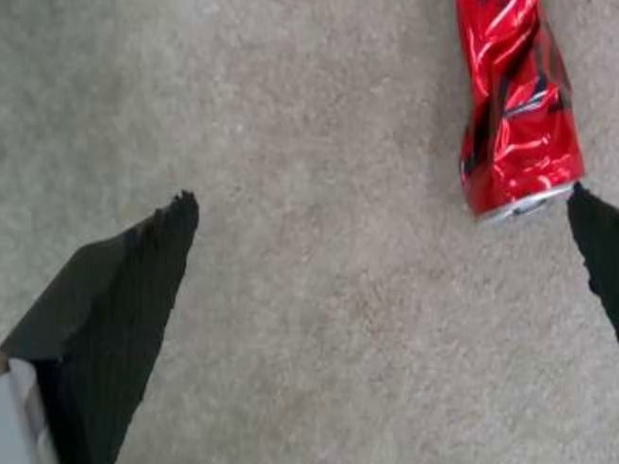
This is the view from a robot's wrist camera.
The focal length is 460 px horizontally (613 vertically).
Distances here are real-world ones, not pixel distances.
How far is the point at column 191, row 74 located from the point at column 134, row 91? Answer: approximately 3.5 centimeters
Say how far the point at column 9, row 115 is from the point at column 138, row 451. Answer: approximately 17.3 centimeters
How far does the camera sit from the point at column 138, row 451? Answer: approximately 31.2 centimeters
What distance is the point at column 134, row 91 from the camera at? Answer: approximately 26.5 centimeters
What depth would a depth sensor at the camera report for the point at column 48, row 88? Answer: approximately 27.3 centimeters
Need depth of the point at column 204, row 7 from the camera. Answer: approximately 24.8 centimeters
